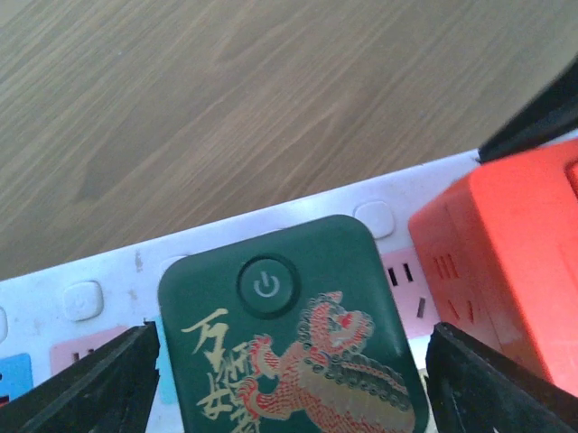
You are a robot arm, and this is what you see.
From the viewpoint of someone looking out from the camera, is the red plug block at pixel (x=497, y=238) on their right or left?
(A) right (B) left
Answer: (A) right
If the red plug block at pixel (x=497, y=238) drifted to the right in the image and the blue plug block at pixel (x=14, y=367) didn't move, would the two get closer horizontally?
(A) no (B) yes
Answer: (A) no
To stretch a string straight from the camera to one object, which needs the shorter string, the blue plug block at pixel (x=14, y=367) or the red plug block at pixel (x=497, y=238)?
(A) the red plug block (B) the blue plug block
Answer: (A) the red plug block
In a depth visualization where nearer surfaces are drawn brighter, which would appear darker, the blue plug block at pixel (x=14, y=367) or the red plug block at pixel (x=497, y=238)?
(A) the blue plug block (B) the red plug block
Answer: (A) the blue plug block
